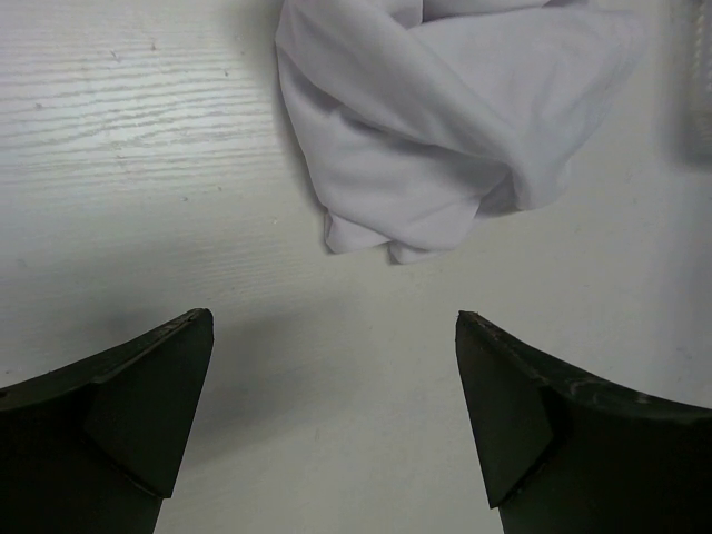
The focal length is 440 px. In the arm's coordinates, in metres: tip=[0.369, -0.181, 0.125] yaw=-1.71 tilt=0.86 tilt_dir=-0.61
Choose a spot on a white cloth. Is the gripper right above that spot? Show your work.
White cloth: pixel (441, 114)
Spot straight below the gripper: (247, 276)
Gap right in the image ≈ 0.065 m
Gap up in the image ≈ 0.079 m
Image right, in the arm's axes = (cos(yaw), sin(yaw)) = (cos(-1.71), sin(-1.71)) = (-0.139, -0.990)
Image up, in the arm's axes = (-sin(yaw), cos(yaw)) = (0.990, -0.139)
Move = gap right × image right + gap up × image up = 0.065 × (-0.139, -0.990) + 0.079 × (0.990, -0.139) = (0.069, -0.075) m
Goal = tip + move = (0.369, -0.181) + (0.069, -0.075) = (0.438, -0.256) m
Length of the move = √(0.069² + (-0.075)²) = 0.102 m
Lined up (within 0.02 m)? 0.102 ≥ 0.02, so no
